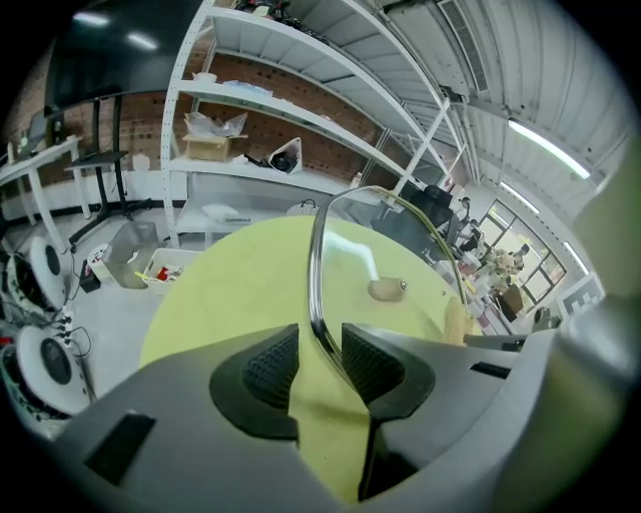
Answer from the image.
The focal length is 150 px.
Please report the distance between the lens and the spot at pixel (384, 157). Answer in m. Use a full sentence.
From the viewpoint of this photo, the spot at pixel (384, 157) is 1.174 m away.

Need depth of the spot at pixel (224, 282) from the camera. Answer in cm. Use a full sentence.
The distance between the lens and the spot at pixel (224, 282) is 13.0 cm.

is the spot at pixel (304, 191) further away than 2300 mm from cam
no

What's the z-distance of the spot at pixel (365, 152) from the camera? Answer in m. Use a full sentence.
From the lens, the spot at pixel (365, 152) is about 1.669 m away.

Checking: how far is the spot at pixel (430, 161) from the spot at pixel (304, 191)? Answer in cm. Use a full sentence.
Measured point to point, the spot at pixel (430, 161) and the spot at pixel (304, 191) are 207.3 cm apart.

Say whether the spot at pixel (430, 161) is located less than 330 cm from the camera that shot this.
yes

